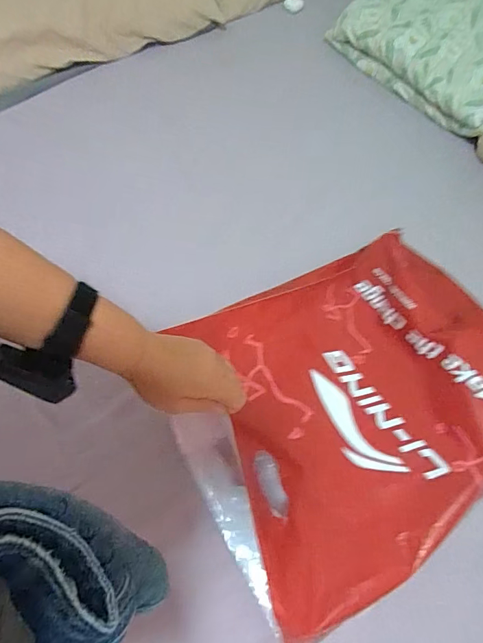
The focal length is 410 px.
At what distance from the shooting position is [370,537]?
1.512 feet

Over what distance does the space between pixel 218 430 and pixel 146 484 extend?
112 millimetres

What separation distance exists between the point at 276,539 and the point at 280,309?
0.288 metres

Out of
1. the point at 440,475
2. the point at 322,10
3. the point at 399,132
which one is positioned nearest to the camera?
the point at 440,475

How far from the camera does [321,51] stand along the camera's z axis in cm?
97.2

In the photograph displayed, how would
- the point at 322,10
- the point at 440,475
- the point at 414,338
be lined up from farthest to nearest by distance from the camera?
the point at 322,10 > the point at 414,338 > the point at 440,475

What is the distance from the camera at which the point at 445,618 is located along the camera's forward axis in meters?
0.500

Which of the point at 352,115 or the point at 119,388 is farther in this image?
the point at 352,115

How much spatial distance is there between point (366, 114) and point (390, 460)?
78.6 centimetres

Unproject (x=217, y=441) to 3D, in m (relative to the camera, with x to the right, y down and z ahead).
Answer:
(-0.030, 0.158, 0.549)

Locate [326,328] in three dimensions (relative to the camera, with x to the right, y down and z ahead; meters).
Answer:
(0.130, 0.010, 0.617)

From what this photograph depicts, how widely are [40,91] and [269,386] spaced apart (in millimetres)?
807

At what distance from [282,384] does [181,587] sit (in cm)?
26.6

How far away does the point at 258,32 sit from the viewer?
991 mm

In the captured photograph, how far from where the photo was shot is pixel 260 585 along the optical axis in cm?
49.4

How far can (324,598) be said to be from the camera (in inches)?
16.77

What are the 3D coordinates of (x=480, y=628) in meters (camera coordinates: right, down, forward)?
(0.295, 0.378, 0.494)

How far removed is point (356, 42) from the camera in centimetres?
90.3

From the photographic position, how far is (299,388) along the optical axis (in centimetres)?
55.6

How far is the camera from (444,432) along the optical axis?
1.648 feet

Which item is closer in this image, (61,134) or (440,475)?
(440,475)

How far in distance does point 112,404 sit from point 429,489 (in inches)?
16.40

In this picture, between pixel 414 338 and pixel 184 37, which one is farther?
pixel 184 37
